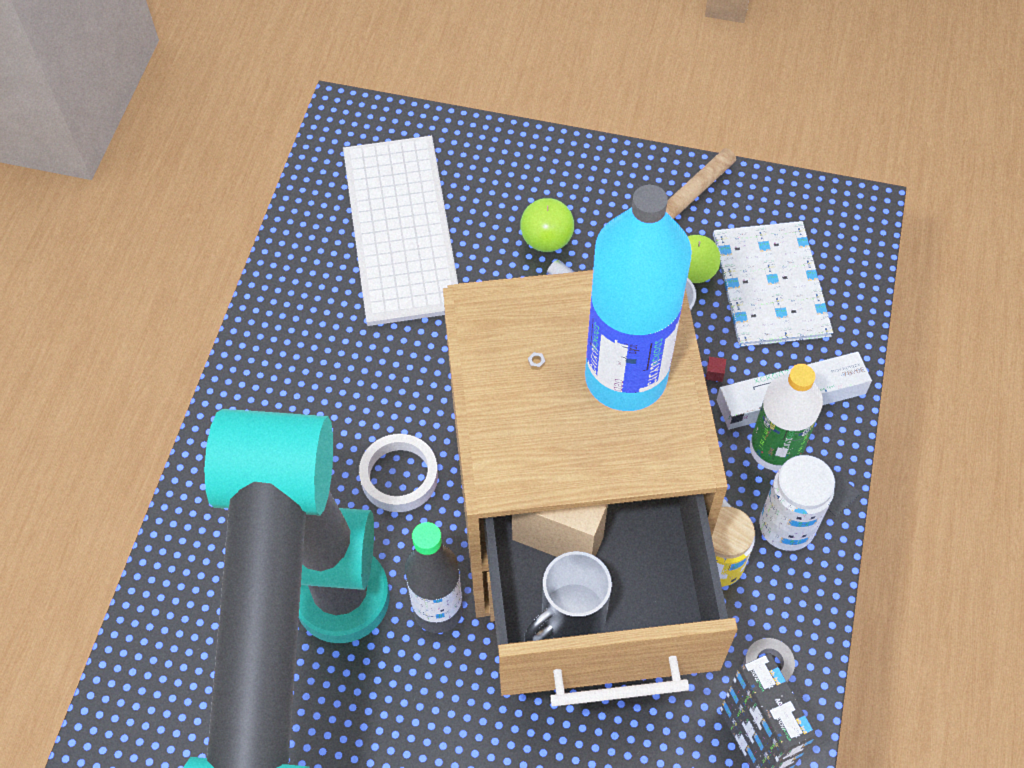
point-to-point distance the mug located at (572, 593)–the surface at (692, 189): 0.7 m
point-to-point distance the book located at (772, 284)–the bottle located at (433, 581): 0.7 m
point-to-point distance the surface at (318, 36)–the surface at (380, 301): 1.6 m
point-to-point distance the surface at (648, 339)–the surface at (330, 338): 0.7 m
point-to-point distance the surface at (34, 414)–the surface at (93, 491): 0.2 m
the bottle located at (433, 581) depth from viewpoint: 1.5 m
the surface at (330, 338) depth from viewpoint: 1.8 m
